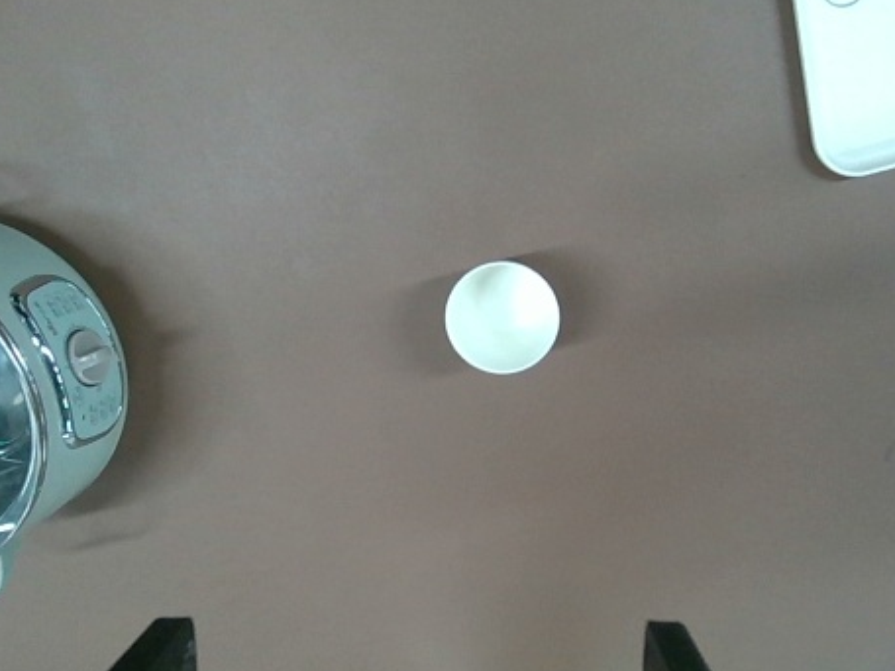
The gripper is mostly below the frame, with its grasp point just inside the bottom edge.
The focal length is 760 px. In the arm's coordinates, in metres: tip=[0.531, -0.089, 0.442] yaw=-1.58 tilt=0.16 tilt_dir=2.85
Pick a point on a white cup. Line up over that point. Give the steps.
White cup: at (503, 316)
Where the gripper would land: (478, 325)
Error right in the picture ≈ 0.019 m
Error up in the picture ≈ 0.004 m
Picture right, in the arm's axes = (cos(yaw), sin(yaw)) = (cos(-1.58), sin(-1.58)) = (-0.009, -1.000)
Picture up, in the arm's axes = (-sin(yaw), cos(yaw)) = (1.000, -0.009)
Move = error right × picture right + error up × picture up = 0.019 × (-0.009, -1.000) + 0.004 × (1.000, -0.009) = (0.004, -0.019) m
Goal = tip + move = (0.531, -0.089) + (0.004, -0.019) = (0.535, -0.108) m
Distance to move = √(0.004² + (-0.019)²) = 0.019 m
Already lined up (within 0.02 m)? 0.019 < 0.02, so yes
